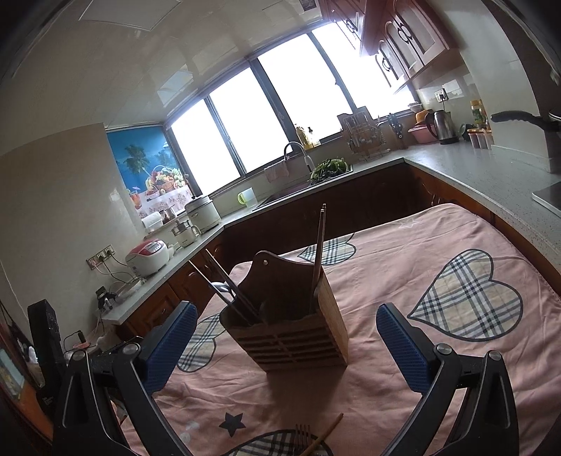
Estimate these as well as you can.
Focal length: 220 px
The distance from the camera to pixel <206, 241> is 1.5 m.
The straight-line distance between pixel <206, 241> and pixel <253, 94> is 1.6 m.
The z-distance from the camera to pixel <303, 169> is 1.9 m.
The camera sees pixel <195, 232> at a depth of 1.7 m.
Pixel <300, 229> lies at roughly 1.5 m from the camera.
The distance between the lens and pixel <167, 122> is 2.1 m.
Weighing pixel <192, 273> against pixel <253, 94> for camera distance, the nearer is pixel <192, 273>.
